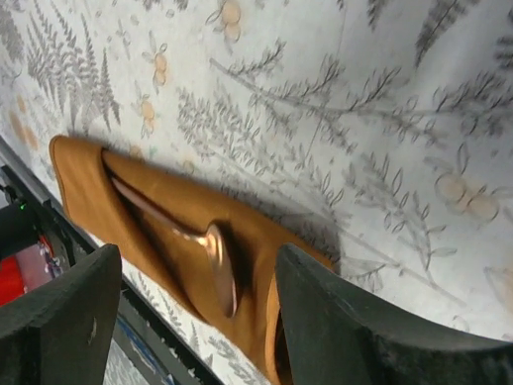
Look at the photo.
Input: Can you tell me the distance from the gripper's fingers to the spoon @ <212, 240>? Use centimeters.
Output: 7.8 centimeters
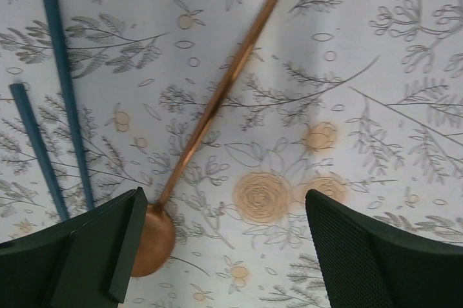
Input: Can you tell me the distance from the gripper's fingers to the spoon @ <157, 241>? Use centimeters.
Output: 7.6 centimeters
